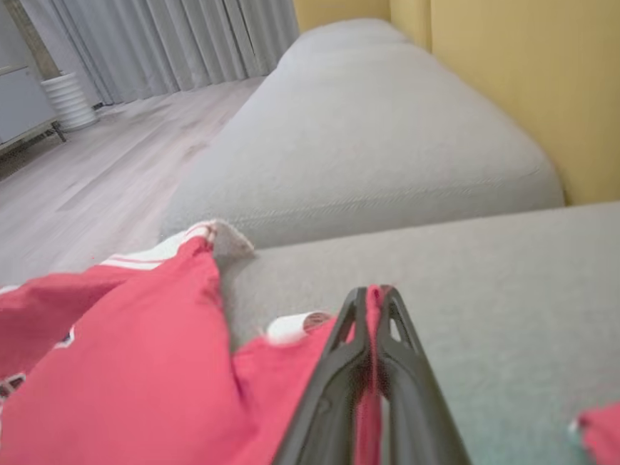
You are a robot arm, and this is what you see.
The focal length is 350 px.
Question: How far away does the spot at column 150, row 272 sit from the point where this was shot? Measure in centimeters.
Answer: Approx. 26.8 centimeters.

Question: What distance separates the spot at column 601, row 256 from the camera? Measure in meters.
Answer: Approx. 0.210 meters.

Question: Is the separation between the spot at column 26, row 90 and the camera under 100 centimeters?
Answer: Nope.

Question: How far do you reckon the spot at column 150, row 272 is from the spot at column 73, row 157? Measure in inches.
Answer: Approx. 95.6 inches.

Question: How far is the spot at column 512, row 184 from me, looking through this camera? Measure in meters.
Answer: Approx. 0.406 meters.

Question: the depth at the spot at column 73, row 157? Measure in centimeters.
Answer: Approx. 230.6 centimeters.

